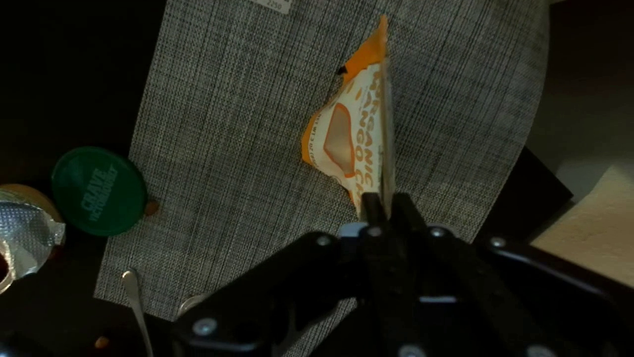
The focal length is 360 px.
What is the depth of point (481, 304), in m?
0.085
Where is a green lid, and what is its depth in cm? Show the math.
Pixel: (99, 191)
Edge pixels: (52, 172), (144, 211)
Size in pixels = √((144 - 52)² + (211 - 172)²) = 100 px
Physical size ≈ 9.0 cm
Distance from the camera = focal length · physical size / size in pixels = 360 · 9.0 / 100 = 32.4 cm
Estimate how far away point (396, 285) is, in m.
0.092
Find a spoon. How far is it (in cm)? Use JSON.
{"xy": [137, 309], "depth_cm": 37.8}
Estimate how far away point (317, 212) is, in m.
0.353
